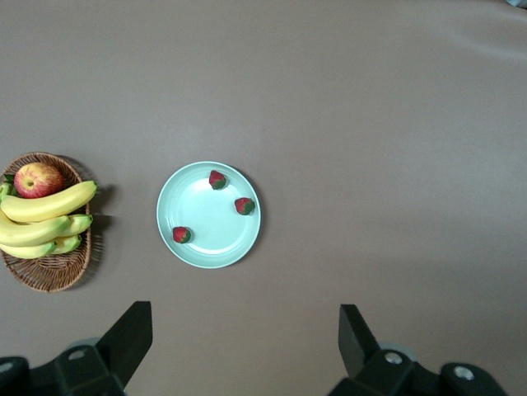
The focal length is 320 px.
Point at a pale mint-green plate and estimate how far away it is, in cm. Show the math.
Location: (224, 234)
Edges: (208, 162), (208, 268)
Size in pixels = 268 − 162 = 106 px
True size ≈ 19.8 cm
Distance = focal length × true size / size in pixels = 320 × 19.8 / 106 = 59.8 cm
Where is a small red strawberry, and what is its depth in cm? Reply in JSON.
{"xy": [244, 205], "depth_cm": 56.9}
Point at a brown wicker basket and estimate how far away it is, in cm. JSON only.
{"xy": [48, 274], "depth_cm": 65.6}
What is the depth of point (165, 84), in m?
0.60
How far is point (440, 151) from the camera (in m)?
0.55
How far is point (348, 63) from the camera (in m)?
0.56
